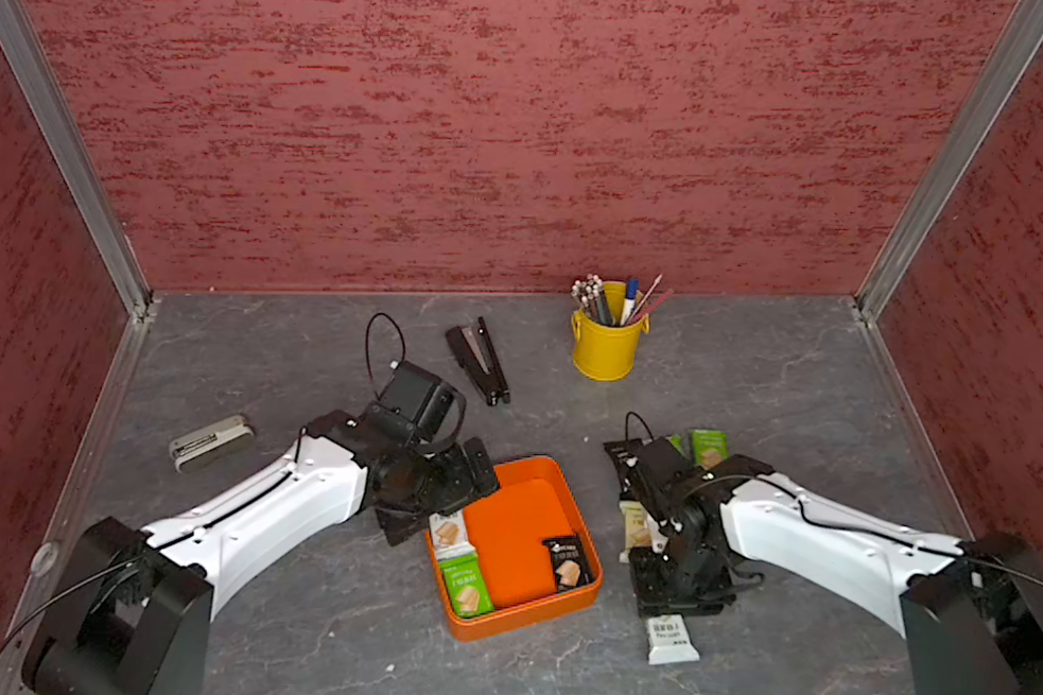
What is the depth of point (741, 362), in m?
1.157
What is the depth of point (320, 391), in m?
1.117
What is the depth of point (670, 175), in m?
1.094
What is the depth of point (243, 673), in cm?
86.2
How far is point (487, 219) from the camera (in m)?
1.151
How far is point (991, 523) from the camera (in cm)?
99.5
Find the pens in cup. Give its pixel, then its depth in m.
(623, 300), 1.097 m
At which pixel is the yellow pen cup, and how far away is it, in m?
(605, 352), 1.113 m
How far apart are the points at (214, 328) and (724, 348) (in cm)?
79.1
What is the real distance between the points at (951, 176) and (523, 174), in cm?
59.3
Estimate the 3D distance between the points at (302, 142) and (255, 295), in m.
0.292
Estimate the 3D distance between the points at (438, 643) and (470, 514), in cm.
16.3
